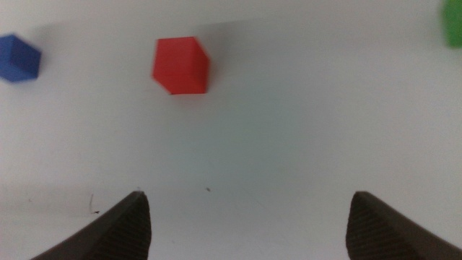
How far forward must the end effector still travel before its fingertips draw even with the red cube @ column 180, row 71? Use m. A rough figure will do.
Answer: 0.26
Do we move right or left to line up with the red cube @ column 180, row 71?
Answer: left
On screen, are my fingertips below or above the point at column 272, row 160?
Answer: below
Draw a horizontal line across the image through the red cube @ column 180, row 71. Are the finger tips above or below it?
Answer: below
